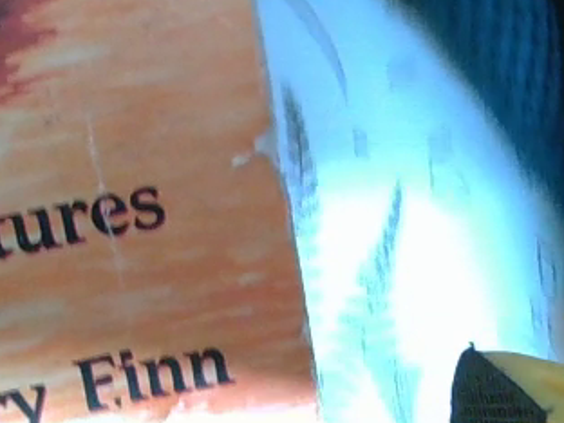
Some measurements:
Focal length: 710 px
Q1. The spot at 89,281 is less than 4.1 centimeters from camera, true? (Y/N)
A1. N

Q2. How far is the spot at 197,400 from the spot at 158,319? [centimeters] Reply in plain English.
A2. Measured in 3D, the distance from the spot at 197,400 to the spot at 158,319 is 1.3 centimeters.

Q3. The spot at 443,261 to the spot at 199,147, how far? [centimeters] Reply in plain English.
A3. The spot at 443,261 and the spot at 199,147 are 6.7 centimeters apart.

Q4. Not the pixel distance, the real one: how far is the spot at 15,8 from the spot at 89,281? [centimeters] Reply in plain English.
A4. The distance from the spot at 15,8 to the spot at 89,281 is 3.4 centimeters.

Q5. How far is the spot at 15,8 from me, looking through this camera? [centimeters] Reply in plain English.
A5. From the lens, the spot at 15,8 is about 7.7 centimeters away.

